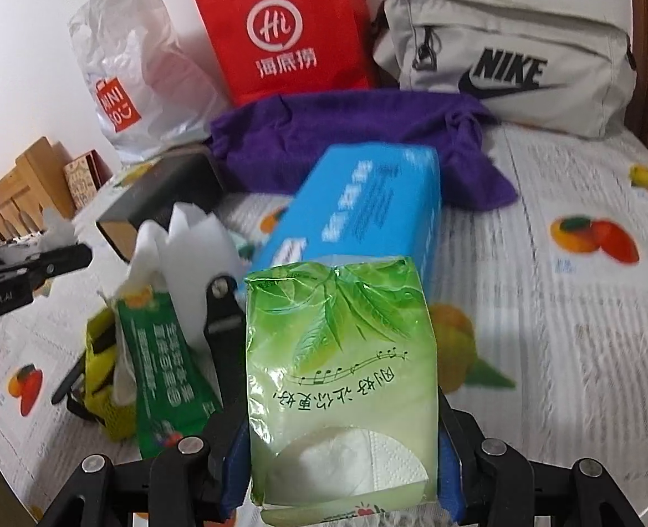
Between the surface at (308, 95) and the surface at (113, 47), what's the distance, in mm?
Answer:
Approximately 331 mm.
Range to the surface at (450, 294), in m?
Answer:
Approximately 0.206 m.
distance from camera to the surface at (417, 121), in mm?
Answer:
Approximately 374 mm.
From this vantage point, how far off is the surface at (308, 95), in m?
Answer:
Approximately 0.464 m.
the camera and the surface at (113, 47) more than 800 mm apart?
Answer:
No.
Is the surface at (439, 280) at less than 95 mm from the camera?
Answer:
No.
